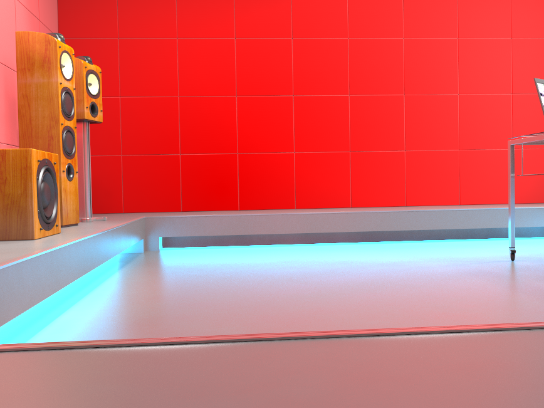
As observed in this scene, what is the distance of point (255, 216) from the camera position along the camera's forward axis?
4.09 meters

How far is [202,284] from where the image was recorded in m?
2.56

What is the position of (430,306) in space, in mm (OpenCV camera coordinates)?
(564, 367, 1987)

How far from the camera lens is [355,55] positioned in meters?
4.93

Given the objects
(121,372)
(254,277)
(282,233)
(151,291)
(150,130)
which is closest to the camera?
(121,372)

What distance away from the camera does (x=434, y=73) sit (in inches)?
197

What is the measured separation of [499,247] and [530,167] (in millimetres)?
1669

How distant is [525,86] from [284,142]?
2.27 m

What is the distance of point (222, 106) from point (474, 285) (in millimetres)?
3022

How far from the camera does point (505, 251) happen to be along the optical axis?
3.58 meters

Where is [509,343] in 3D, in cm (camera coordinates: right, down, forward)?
(27, 16, 63)

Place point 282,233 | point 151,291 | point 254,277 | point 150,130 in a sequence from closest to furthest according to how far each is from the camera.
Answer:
point 151,291 < point 254,277 < point 282,233 < point 150,130

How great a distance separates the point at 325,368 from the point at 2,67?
3.55m

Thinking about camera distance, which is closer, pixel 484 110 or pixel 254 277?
pixel 254 277

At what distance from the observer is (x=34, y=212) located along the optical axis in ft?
7.13

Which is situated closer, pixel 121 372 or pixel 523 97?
pixel 121 372

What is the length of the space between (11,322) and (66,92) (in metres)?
1.54

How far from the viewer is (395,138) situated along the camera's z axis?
4.99 m

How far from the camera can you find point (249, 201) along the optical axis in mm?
4883

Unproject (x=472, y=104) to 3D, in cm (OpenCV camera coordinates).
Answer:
(181, -90, 504)

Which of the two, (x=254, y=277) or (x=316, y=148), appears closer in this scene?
(x=254, y=277)

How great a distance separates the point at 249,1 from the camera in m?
4.84

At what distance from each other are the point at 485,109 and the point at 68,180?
3733 millimetres
